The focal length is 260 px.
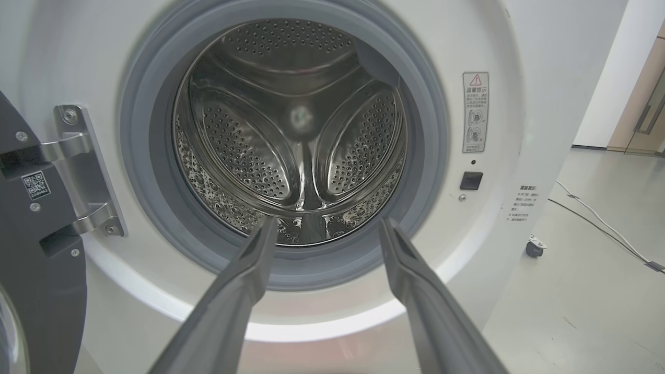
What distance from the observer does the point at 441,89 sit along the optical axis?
0.788 ft

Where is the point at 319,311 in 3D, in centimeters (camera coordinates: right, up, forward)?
(-1.8, -16.9, 33.8)

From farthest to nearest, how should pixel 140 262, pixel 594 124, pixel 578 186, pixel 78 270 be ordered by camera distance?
1. pixel 594 124
2. pixel 578 186
3. pixel 140 262
4. pixel 78 270

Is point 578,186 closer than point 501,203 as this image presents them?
No

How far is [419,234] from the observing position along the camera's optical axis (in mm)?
302

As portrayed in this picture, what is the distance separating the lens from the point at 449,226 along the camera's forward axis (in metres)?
0.298

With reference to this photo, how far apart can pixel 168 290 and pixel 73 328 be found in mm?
97

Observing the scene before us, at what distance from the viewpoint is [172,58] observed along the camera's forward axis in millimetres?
217

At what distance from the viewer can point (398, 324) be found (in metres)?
0.344

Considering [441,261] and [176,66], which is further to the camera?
[441,261]

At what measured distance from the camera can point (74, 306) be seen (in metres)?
0.221

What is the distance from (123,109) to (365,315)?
35.5 centimetres

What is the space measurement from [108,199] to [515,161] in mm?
417

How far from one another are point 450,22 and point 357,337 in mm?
383

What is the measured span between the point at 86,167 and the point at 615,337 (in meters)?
1.153

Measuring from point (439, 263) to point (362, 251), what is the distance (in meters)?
0.095

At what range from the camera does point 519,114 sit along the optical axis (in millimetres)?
240

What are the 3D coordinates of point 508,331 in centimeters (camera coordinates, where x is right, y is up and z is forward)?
(45.9, -37.9, 63.3)

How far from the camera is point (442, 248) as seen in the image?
0.308 m

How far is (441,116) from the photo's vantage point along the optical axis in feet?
0.803

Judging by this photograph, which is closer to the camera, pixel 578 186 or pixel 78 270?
pixel 78 270

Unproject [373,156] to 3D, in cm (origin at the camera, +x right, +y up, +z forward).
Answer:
(10.0, 7.0, 62.2)

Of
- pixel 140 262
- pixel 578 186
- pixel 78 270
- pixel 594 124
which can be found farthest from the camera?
pixel 594 124
